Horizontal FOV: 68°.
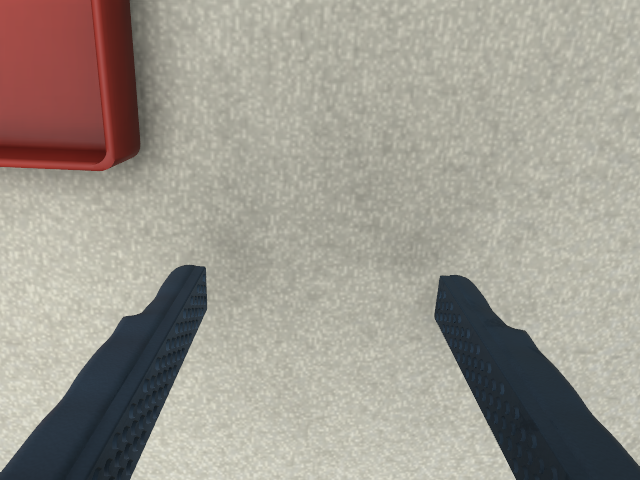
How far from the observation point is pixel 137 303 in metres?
0.202

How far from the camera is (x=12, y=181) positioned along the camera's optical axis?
0.603 ft

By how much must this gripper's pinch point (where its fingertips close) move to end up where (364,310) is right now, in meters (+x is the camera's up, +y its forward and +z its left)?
(-0.012, 0.038, -0.018)

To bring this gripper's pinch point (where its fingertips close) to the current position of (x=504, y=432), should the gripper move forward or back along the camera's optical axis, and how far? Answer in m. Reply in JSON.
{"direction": "back", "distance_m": 0.059}

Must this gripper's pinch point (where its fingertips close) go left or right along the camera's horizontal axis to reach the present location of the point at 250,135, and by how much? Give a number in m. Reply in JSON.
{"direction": "left", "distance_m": 0.027}

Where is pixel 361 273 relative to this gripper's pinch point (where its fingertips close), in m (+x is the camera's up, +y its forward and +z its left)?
(0.004, 0.032, -0.017)

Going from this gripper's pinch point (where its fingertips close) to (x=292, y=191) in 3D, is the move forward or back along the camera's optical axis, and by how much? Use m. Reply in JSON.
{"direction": "forward", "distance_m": 0.020}

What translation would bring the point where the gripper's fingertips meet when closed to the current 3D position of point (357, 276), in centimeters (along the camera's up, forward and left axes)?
(0.3, 3.3, -1.5)

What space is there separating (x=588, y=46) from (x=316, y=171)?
4.29 inches

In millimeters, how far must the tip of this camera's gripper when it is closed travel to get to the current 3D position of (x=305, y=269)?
32

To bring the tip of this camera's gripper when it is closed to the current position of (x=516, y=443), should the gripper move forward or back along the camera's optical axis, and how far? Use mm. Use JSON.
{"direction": "back", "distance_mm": 66}

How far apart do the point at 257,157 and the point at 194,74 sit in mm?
37

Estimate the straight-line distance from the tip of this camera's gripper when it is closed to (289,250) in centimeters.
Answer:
3.4

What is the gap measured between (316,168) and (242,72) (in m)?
0.044

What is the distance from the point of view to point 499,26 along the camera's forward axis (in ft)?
0.554

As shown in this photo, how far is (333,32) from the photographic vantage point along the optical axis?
16.8cm

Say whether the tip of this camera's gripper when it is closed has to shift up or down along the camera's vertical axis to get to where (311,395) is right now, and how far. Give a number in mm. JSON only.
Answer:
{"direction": "down", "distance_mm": 54}

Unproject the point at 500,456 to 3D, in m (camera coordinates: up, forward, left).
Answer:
(-0.107, 0.233, -0.089)

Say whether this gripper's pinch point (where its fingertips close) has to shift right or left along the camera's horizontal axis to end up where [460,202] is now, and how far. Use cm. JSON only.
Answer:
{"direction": "right", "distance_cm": 5.6}

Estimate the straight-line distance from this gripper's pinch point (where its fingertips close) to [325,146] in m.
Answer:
0.056
